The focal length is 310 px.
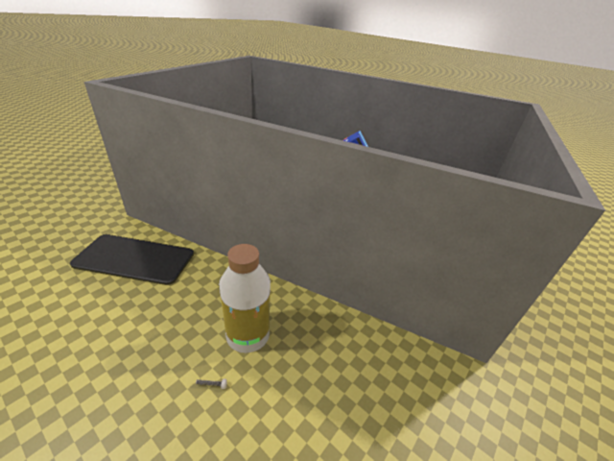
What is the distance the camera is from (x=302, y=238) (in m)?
0.398

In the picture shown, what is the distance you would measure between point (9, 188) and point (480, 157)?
0.916m

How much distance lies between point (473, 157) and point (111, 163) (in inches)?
25.86

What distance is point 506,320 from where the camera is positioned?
33.1 cm

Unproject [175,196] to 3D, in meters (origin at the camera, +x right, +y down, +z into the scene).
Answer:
(-0.199, -0.051, 0.467)

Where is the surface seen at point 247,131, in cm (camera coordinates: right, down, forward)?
(-6.8, -11.2, 35.0)

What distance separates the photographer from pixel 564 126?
1.280 meters

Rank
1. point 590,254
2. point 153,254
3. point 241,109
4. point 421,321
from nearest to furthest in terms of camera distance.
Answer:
1. point 421,321
2. point 153,254
3. point 590,254
4. point 241,109

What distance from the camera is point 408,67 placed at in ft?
7.357

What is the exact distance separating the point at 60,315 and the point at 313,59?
2.295m

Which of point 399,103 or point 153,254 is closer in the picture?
point 153,254

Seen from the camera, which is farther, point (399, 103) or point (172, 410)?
point (399, 103)

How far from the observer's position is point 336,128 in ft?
2.325

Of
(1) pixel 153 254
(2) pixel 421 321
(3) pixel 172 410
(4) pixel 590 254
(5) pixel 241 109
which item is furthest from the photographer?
(5) pixel 241 109

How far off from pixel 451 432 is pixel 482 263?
171 mm

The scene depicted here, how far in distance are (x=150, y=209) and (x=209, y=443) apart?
14.46 inches

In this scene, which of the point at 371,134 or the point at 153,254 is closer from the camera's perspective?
the point at 153,254

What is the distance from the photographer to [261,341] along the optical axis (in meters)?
0.360

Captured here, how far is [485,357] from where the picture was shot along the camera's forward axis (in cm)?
36.9

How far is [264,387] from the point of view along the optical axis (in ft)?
1.081

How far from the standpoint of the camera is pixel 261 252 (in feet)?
1.467

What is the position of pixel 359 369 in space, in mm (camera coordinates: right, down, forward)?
(60, 159, 354)

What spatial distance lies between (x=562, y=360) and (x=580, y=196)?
0.799 feet
